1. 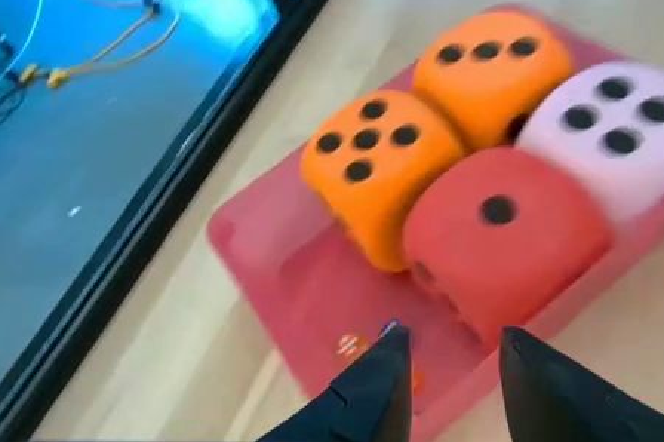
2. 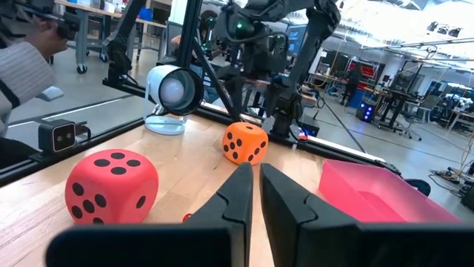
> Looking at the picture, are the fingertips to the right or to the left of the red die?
right
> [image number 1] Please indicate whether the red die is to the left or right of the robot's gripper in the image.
right
